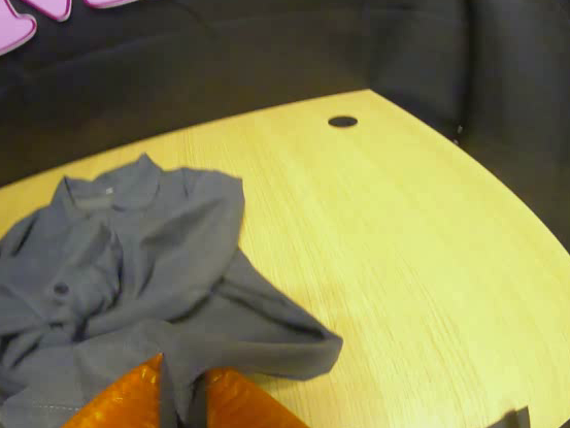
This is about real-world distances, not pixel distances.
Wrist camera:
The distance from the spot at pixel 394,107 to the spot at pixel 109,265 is 60.0 centimetres.
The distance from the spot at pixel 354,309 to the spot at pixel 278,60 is 51.3 centimetres.
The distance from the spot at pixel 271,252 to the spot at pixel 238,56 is 41.4 centimetres.
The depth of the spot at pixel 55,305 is 23.7 centimetres.
